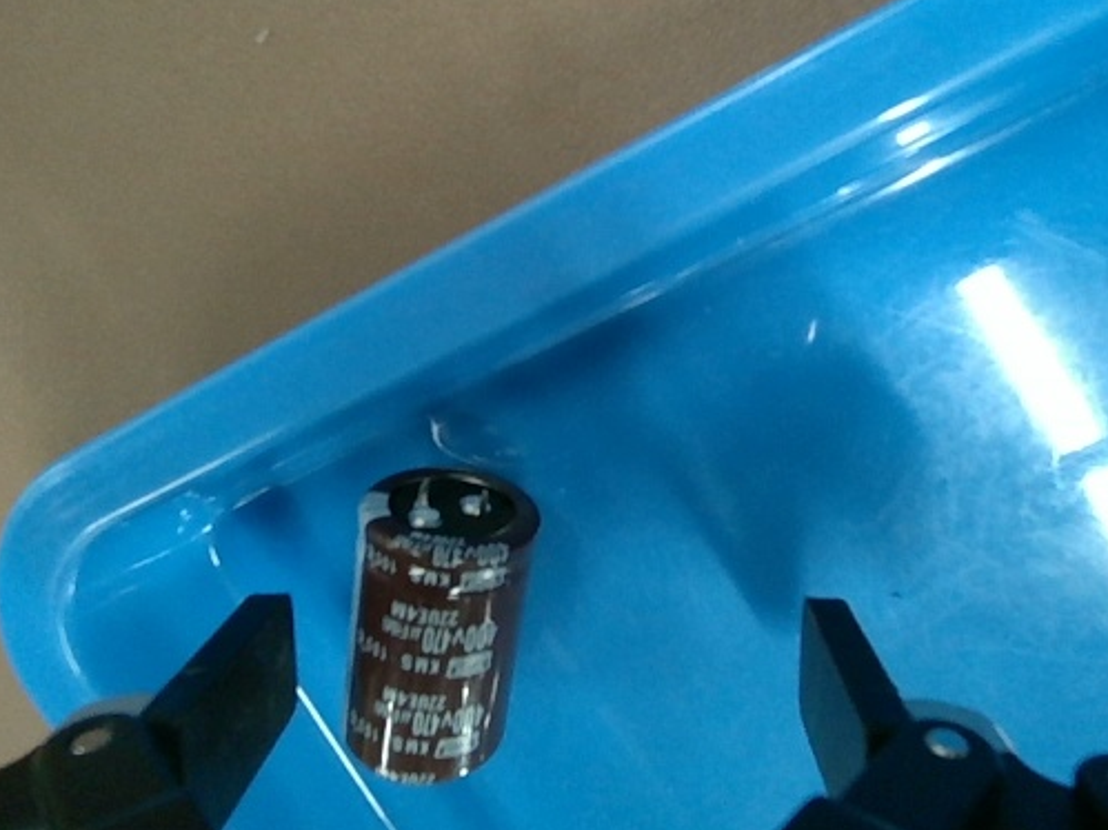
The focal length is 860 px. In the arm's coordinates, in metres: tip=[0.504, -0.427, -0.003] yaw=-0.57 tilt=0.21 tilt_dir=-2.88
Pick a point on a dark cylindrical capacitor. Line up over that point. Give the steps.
Dark cylindrical capacitor: at (442, 622)
Where the gripper would land: (549, 641)
Gap right in the picture ≈ -0.011 m
Gap up in the picture ≈ 0.020 m
Picture right, in the arm's axes = (cos(yaw), sin(yaw)) = (cos(-0.57), sin(-0.57)) = (0.842, -0.540)
Picture up, in the arm's axes = (-sin(yaw), cos(yaw)) = (0.540, 0.842)
Move = gap right * picture right + gap up * picture up = -0.011 * (0.842, -0.540) + 0.020 * (0.540, 0.842) = (0.002, 0.023) m
Goal = tip + move = (0.504, -0.427) + (0.002, 0.023) = (0.506, -0.404) m
Distance to move = sqrt(0.002^2 + 0.023^2) = 0.023 m
Already lined up (within 0.02 m)? 0.023 >= 0.02, so no
